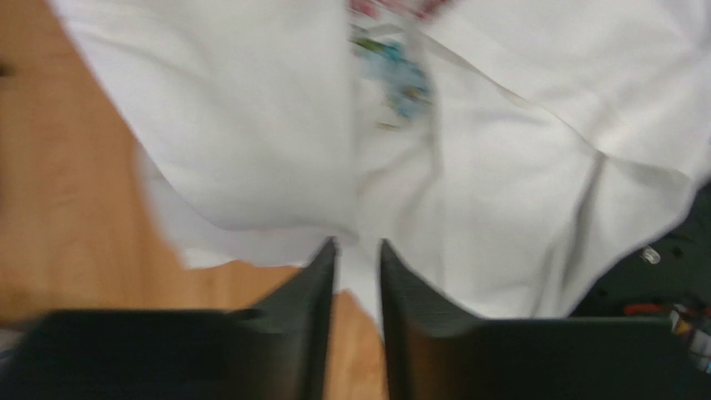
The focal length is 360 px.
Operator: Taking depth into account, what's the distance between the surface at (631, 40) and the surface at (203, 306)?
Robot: About 37.7 centimetres, straight-line.
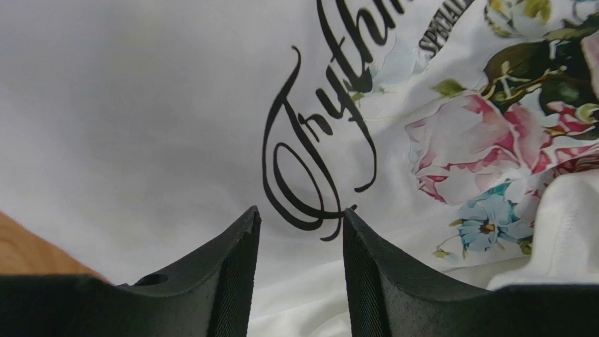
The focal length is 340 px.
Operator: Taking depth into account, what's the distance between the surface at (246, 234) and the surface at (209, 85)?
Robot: About 9.2 centimetres, straight-line.
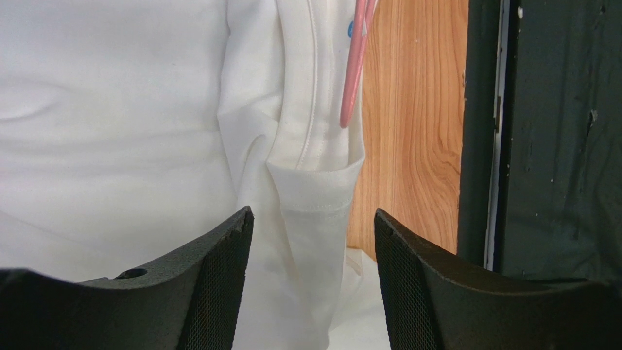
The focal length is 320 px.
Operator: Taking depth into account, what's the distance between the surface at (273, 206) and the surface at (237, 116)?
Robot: About 5.6 centimetres, straight-line.
